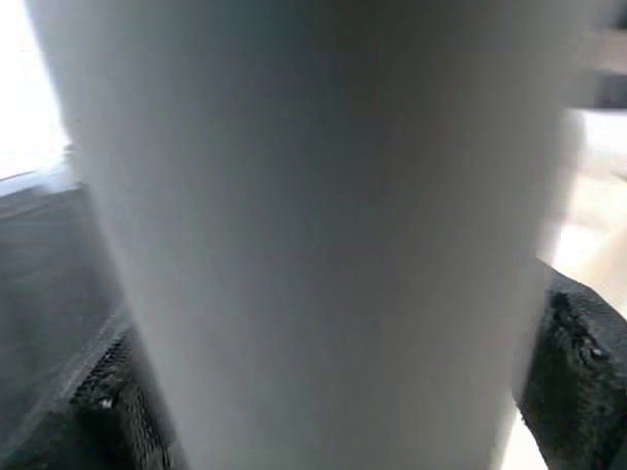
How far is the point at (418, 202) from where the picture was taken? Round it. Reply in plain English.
The point at (418, 202) has a depth from the camera of 4 cm.
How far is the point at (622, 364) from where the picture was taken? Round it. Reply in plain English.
The point at (622, 364) has a depth from the camera of 6 cm.
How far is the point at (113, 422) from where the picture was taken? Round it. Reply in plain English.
The point at (113, 422) has a depth from the camera of 6 cm.
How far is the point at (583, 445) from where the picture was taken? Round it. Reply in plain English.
The point at (583, 445) has a depth from the camera of 6 cm.
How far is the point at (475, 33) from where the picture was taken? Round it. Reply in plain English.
The point at (475, 33) has a depth from the camera of 4 cm.
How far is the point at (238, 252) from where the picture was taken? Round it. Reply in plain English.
The point at (238, 252) has a depth from the camera of 5 cm.
